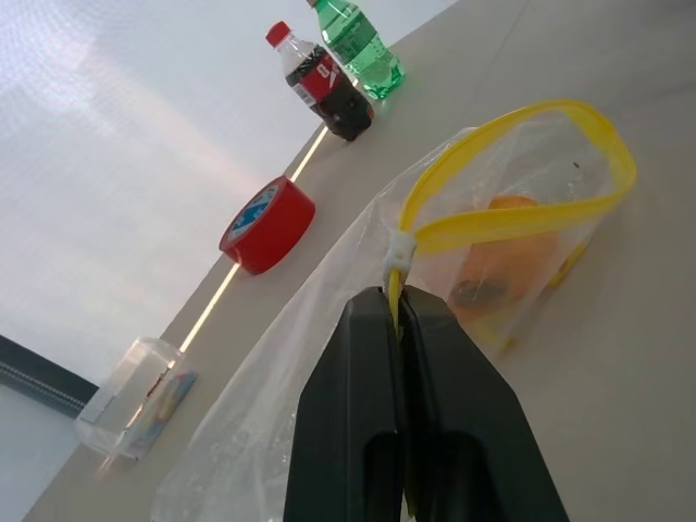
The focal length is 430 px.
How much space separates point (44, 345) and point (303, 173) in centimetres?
52.0

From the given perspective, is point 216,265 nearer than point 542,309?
No

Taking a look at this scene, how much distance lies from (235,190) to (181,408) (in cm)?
54.3

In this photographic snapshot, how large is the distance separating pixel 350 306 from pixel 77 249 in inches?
30.98

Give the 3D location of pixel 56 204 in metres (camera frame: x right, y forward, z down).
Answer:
(-0.480, 0.703, -0.094)

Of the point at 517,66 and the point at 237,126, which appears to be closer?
the point at 517,66

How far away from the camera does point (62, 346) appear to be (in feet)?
2.364

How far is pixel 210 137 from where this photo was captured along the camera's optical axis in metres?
0.828

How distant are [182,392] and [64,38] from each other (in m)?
0.634

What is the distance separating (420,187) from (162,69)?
32.07 inches

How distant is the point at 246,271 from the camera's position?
1.753ft

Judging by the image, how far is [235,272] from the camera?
1.846 feet

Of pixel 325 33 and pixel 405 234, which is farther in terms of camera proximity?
pixel 325 33

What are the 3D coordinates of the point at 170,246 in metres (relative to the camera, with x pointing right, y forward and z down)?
(-0.330, 0.800, -0.029)

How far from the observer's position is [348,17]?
1.756 ft

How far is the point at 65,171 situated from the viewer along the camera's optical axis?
27.82 inches

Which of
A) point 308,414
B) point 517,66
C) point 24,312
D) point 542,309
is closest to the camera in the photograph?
point 308,414

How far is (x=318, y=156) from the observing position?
641 mm

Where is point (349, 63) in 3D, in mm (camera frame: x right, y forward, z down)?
(2, 555, -256)

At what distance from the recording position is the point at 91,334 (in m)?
0.741

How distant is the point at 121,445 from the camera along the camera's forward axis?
0.381 m

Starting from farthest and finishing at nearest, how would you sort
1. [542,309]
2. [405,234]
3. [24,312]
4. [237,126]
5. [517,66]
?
[237,126], [24,312], [517,66], [542,309], [405,234]

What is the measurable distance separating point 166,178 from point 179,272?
0.572 ft
